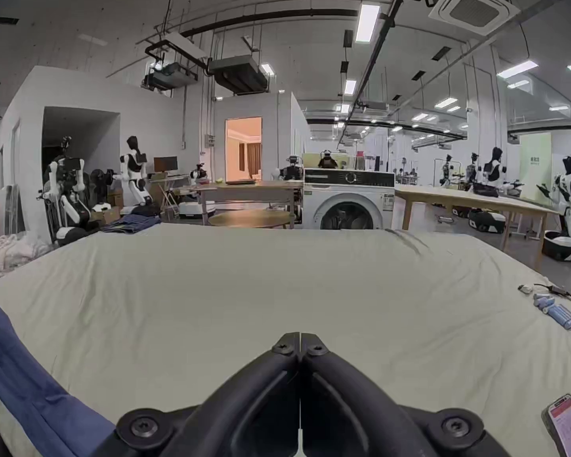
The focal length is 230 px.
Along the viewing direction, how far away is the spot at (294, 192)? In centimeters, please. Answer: 164.2 centimeters from the camera.
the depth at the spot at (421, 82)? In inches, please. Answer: It's 268.2 inches away.
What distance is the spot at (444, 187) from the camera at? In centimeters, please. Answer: About 521.3 centimeters.
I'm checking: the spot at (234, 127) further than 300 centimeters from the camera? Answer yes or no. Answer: Yes.
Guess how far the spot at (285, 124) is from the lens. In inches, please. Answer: It's about 232.8 inches away.
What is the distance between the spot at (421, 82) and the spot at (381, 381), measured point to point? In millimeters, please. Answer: Roughly 10484 millimeters.
